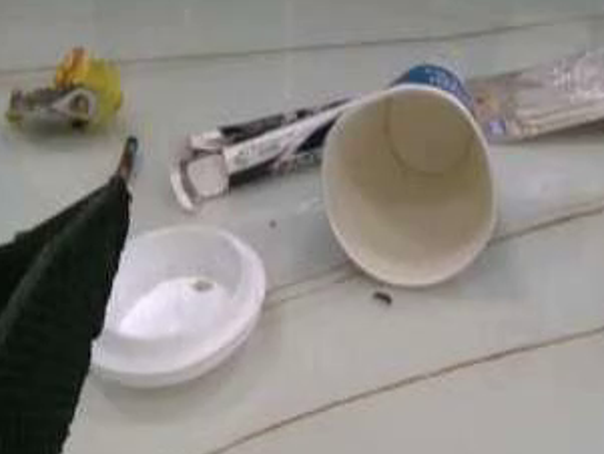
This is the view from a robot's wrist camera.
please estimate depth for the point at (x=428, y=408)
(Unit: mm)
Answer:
approximately 284 mm
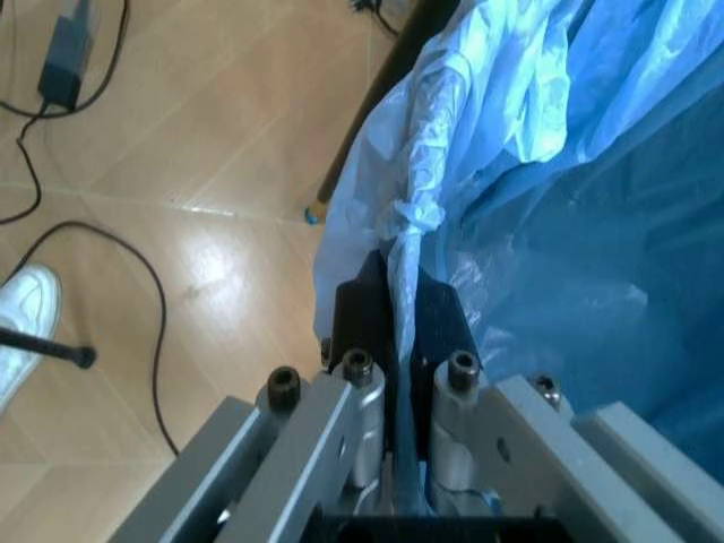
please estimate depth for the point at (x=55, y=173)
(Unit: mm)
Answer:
approximately 726 mm
